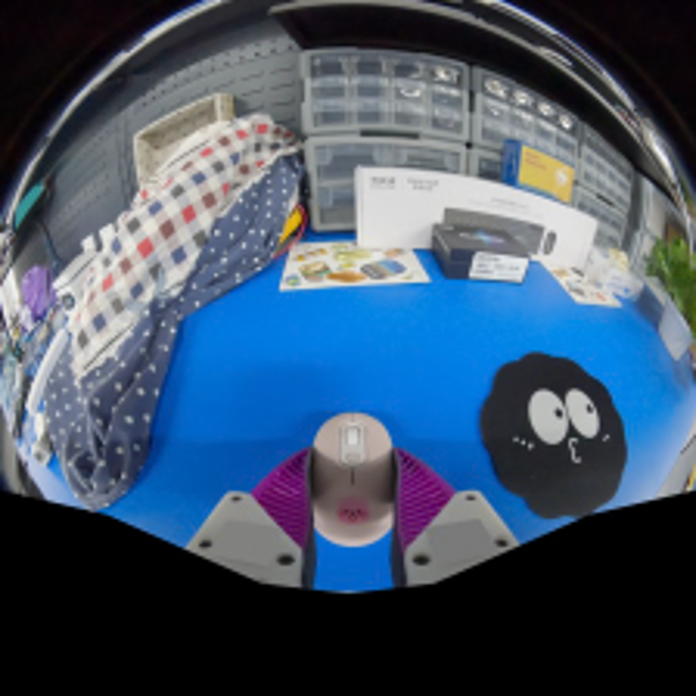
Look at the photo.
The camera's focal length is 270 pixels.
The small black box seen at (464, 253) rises 0.055 m from the tabletop.
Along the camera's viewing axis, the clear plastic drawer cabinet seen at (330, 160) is 0.385 m out.
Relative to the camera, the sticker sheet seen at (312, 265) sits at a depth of 0.410 m.
